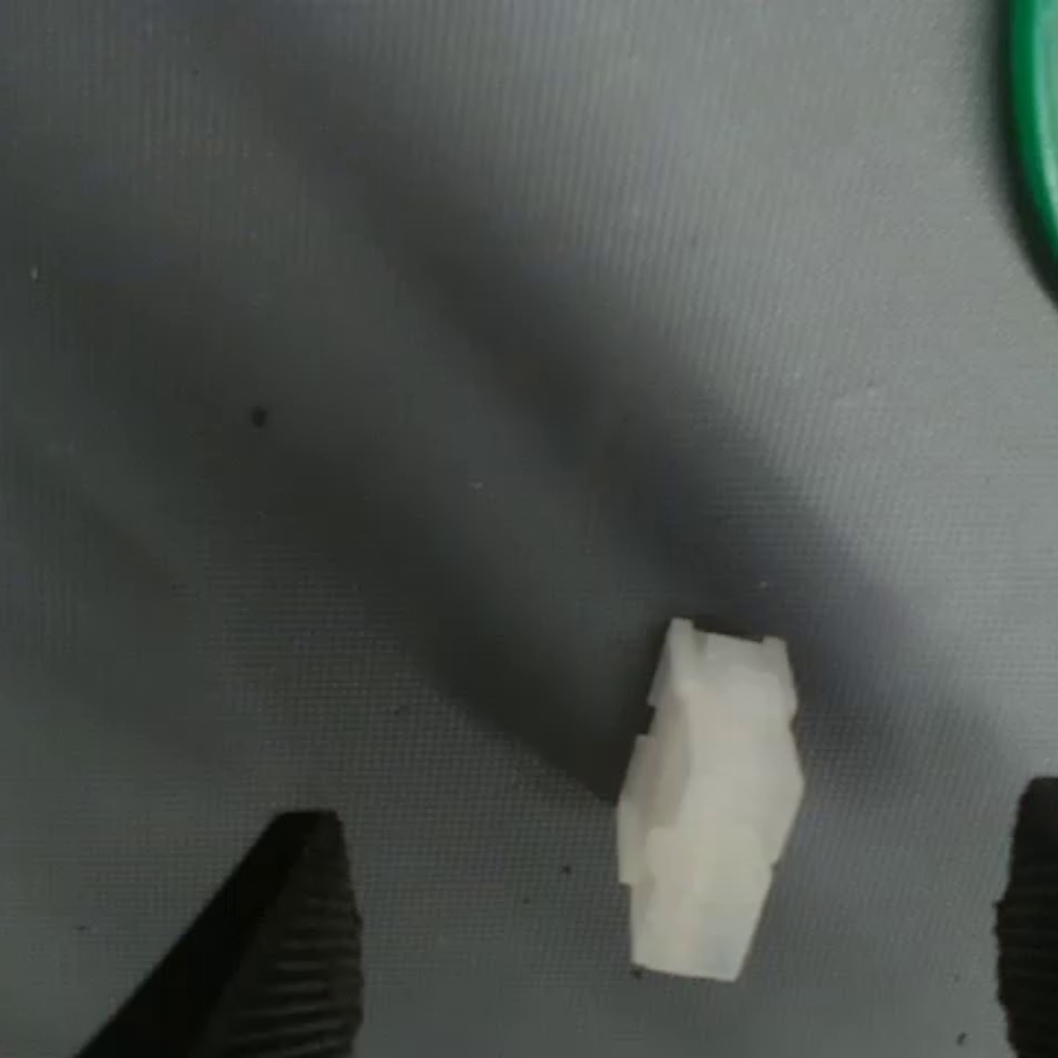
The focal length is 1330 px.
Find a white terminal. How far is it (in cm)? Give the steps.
Pixel: (710, 799)
Edges: (660, 970), (756, 642)
Size in the image = sqrt((756 - 660)**2 + (970 - 642)**2) = 342 px
Physical size ~ 3.1 cm
Depth = focal length * physical size / size in the image = 1330 * 3.1 / 342 = 12.1 cm
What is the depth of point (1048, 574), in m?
0.128
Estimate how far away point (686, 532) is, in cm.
12.6
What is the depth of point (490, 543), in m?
0.127
